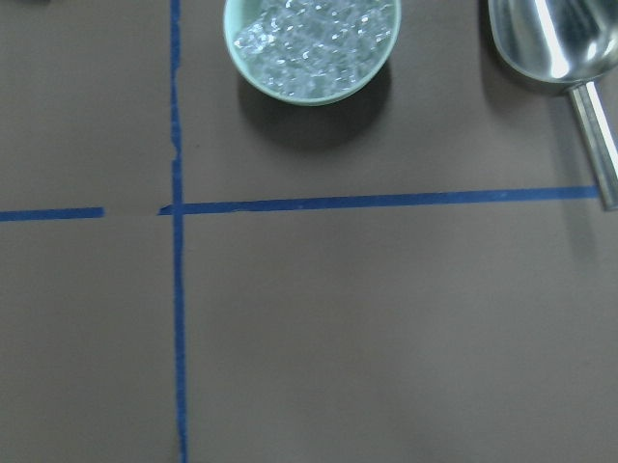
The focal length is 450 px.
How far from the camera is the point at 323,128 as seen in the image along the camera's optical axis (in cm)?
39.2

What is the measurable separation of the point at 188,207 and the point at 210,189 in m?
0.026

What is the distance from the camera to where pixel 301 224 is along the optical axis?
1.283 ft

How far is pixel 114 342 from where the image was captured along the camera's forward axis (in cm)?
40.9

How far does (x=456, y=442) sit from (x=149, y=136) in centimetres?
37.8

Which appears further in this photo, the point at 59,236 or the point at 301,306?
the point at 59,236

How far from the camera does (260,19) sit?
1.187ft

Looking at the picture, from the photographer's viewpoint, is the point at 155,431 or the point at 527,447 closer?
the point at 527,447

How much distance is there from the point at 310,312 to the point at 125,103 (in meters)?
0.259

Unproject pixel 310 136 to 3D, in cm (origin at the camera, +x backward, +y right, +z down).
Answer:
(-39.3, 0.0, -8.3)

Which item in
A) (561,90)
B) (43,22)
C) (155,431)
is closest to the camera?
(561,90)

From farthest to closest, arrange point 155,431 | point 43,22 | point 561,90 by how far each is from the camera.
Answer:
1. point 43,22
2. point 155,431
3. point 561,90

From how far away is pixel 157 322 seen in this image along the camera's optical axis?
40.5cm

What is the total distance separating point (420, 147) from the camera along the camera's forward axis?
38.0 cm

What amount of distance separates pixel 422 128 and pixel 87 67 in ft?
1.047

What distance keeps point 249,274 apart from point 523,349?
0.237 metres

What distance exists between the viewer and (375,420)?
1.232 ft

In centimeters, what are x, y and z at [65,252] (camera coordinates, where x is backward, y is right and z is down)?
(-41.9, -23.0, 2.1)

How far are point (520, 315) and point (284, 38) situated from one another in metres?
0.296

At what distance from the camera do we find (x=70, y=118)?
0.425m

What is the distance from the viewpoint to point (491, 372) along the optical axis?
36.5 cm

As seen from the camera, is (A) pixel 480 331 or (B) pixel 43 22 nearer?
(A) pixel 480 331

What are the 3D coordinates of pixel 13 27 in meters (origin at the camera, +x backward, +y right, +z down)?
(-0.438, -0.293, -0.200)
